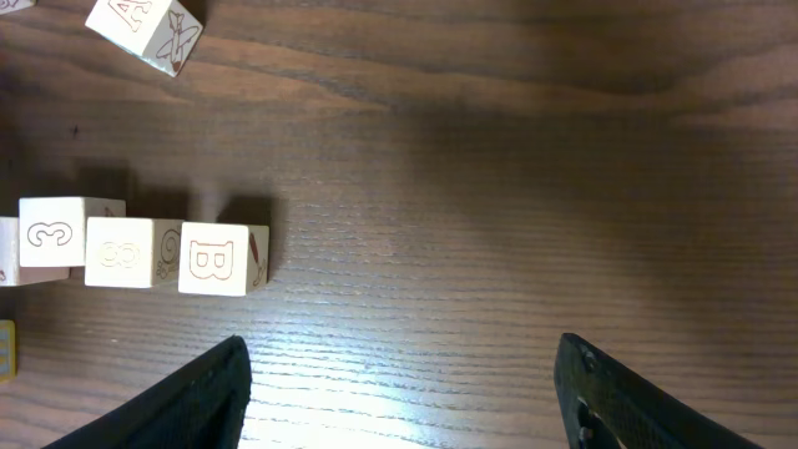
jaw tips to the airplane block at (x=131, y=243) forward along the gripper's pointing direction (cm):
8.2
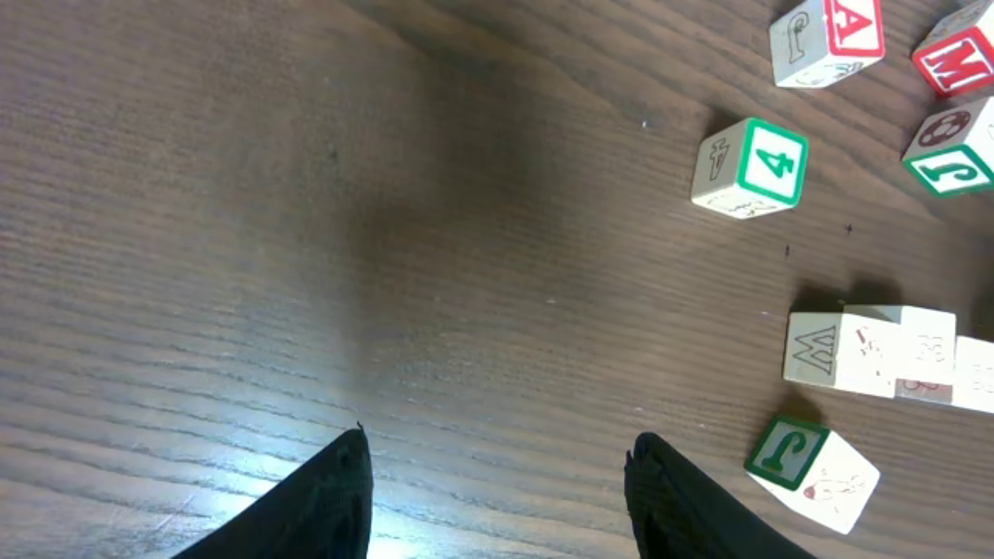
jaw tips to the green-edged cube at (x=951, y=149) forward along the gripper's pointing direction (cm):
16.1
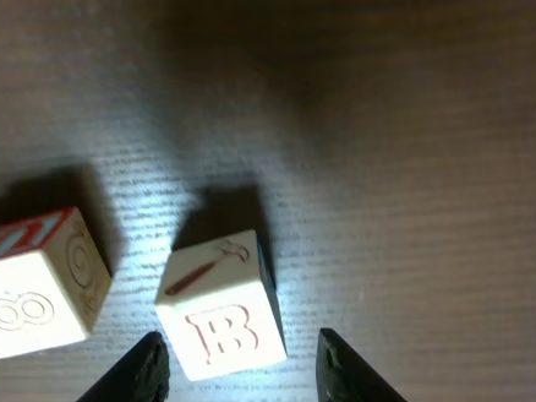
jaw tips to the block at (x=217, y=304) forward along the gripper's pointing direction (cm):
1.4
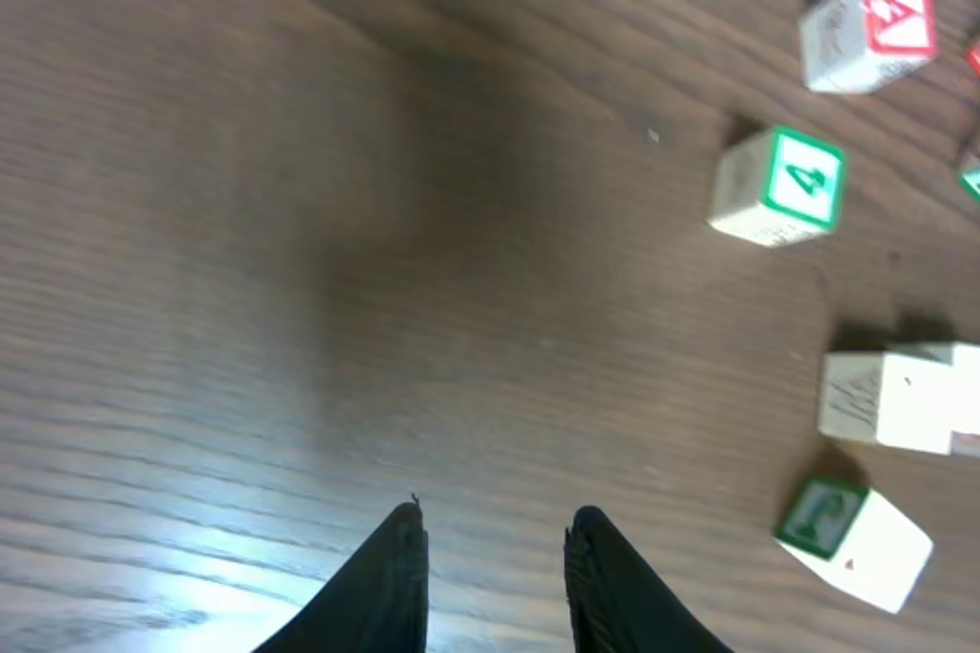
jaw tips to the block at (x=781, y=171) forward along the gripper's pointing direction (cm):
12.4
